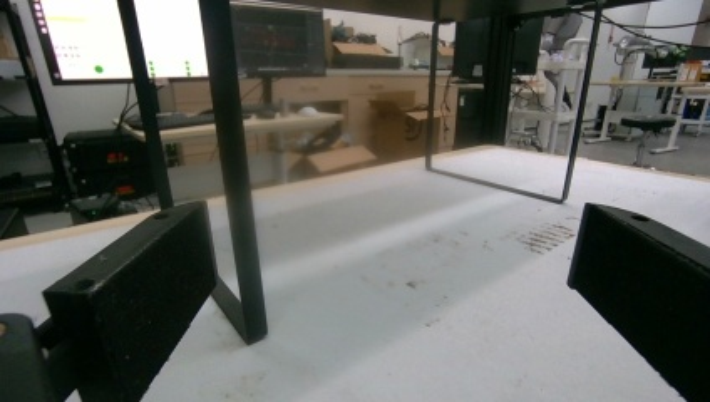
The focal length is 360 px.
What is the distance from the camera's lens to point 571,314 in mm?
216

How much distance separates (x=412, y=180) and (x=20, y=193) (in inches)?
101.45

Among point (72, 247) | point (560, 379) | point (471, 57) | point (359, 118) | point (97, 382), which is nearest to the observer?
point (97, 382)

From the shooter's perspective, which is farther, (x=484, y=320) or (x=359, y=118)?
(x=359, y=118)

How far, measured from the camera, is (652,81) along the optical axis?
3.496 m

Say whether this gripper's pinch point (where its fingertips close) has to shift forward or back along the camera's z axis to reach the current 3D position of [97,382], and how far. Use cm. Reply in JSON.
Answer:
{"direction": "back", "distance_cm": 5.4}

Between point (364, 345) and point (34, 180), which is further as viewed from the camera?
point (34, 180)

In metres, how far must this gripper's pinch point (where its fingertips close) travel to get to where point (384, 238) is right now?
0.206

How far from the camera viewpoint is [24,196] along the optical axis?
207.3 cm

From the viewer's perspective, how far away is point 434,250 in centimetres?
29.3

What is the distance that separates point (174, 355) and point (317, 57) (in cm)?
178.2

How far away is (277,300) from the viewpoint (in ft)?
0.746

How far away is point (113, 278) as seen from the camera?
59 millimetres

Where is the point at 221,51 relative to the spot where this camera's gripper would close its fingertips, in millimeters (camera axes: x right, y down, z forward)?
(-63, -66, 32)

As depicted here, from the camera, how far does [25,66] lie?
2.015 metres

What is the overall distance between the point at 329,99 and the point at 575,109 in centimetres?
181.4

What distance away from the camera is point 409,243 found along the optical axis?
30.6 cm

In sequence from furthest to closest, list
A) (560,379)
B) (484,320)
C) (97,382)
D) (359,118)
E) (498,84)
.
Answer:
(359,118) > (498,84) > (484,320) > (560,379) > (97,382)

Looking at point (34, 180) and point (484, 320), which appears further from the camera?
point (34, 180)

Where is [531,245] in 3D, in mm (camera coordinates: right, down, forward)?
(149, 38, 301)

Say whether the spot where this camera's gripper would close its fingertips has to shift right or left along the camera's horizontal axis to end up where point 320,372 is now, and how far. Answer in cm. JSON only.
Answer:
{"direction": "left", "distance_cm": 2.6}

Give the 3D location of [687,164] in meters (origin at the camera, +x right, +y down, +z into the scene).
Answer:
(2.949, -0.313, 3.179)

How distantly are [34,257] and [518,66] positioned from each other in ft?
7.881

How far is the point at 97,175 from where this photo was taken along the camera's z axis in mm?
2220

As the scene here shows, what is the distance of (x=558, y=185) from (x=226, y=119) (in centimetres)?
45.0

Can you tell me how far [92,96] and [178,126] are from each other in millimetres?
1719

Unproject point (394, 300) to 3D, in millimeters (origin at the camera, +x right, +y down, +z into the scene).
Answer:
(26, 63, 229)
